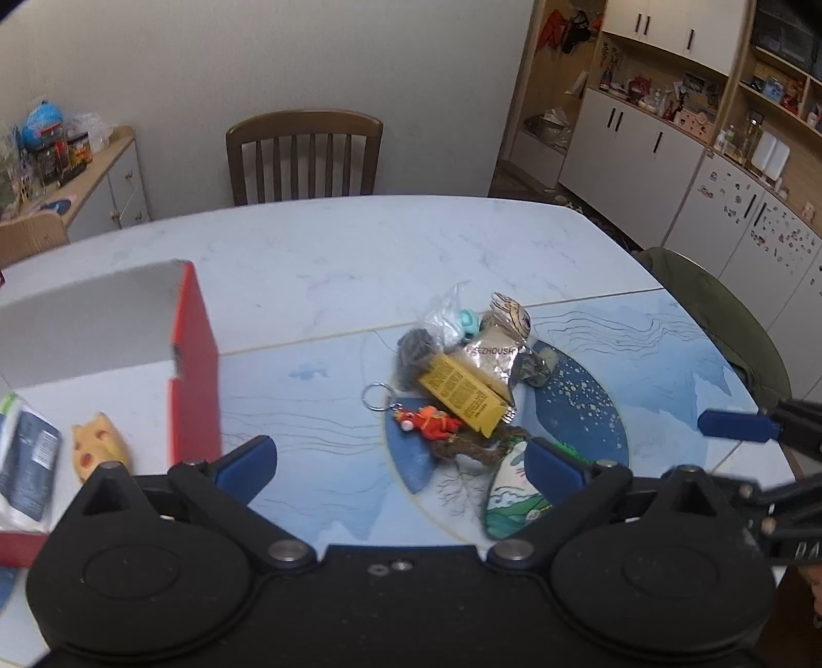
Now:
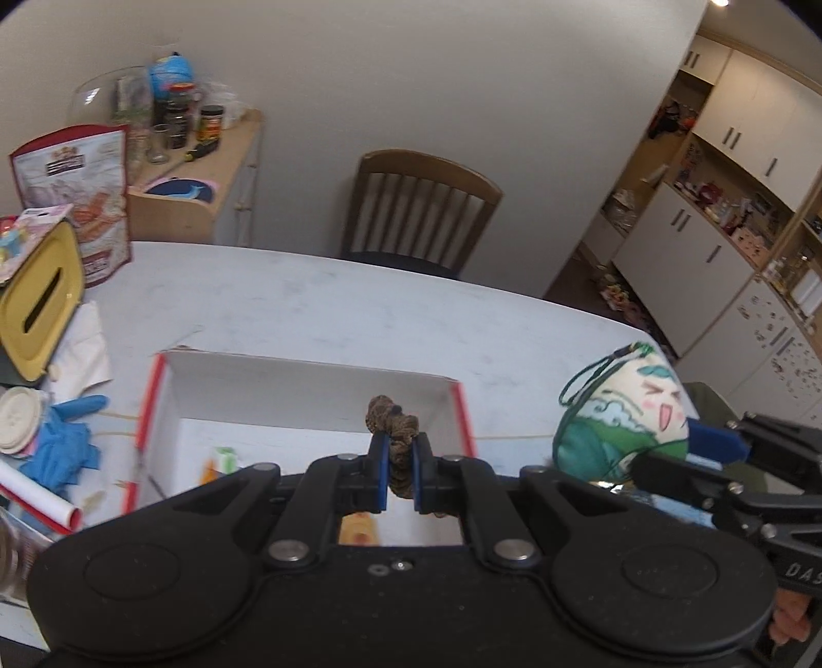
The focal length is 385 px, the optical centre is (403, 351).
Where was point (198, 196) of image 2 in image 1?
[56, 210]
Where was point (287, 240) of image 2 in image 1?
hidden
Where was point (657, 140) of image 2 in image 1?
[574, 53]
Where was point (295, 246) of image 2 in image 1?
hidden
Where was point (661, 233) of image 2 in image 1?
[599, 138]
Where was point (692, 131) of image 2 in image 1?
[602, 30]
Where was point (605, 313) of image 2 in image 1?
hidden
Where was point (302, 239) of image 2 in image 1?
hidden
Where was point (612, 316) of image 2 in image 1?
hidden
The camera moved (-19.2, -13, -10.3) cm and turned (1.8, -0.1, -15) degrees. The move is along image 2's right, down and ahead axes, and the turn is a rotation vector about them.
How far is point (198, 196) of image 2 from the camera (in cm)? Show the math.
Match in image 1: (56, 210)
Lens distortion: too large to triangulate
Depth by eye ≈ 56.7 cm
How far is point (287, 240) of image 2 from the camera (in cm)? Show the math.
Match in image 1: hidden, so can't triangulate
Depth by eye ≈ 124.3 cm
